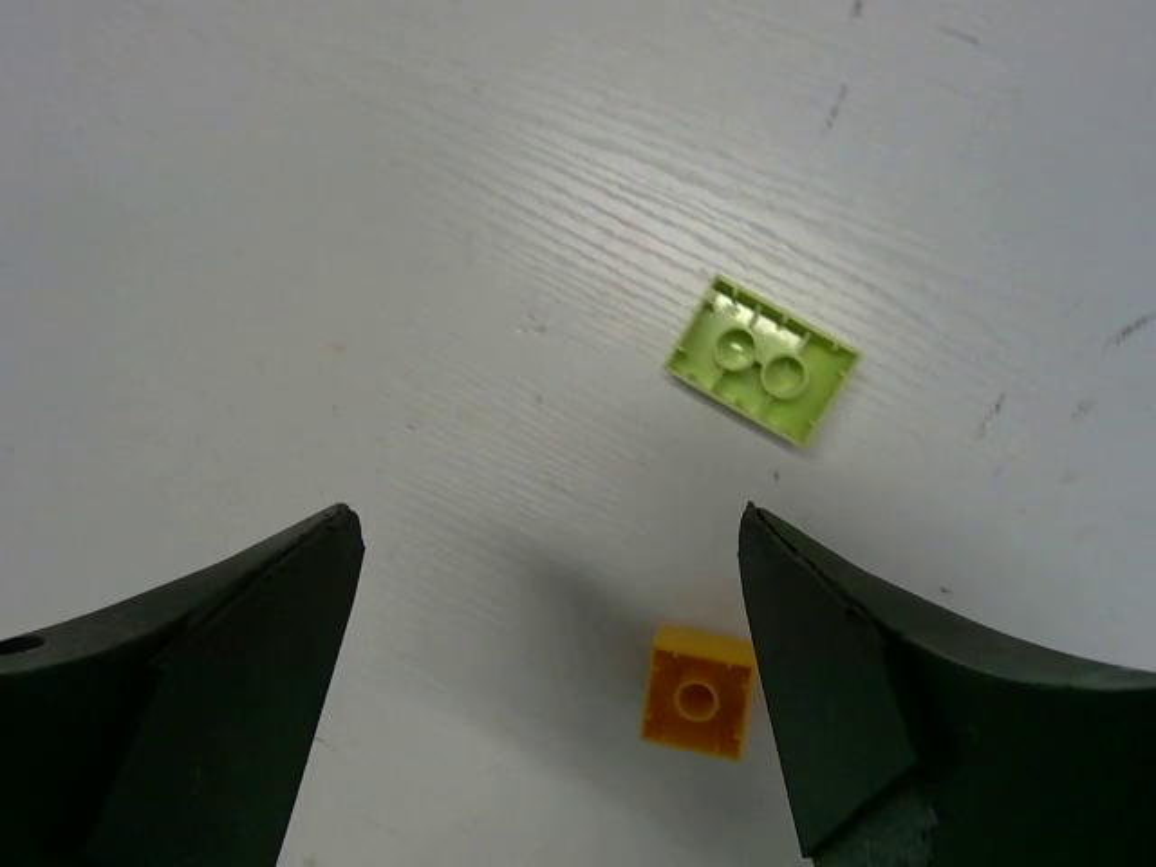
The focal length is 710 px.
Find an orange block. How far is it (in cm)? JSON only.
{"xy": [699, 685], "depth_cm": 21.8}
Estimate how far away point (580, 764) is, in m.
0.25
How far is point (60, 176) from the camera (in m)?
0.28
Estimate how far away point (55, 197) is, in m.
0.28
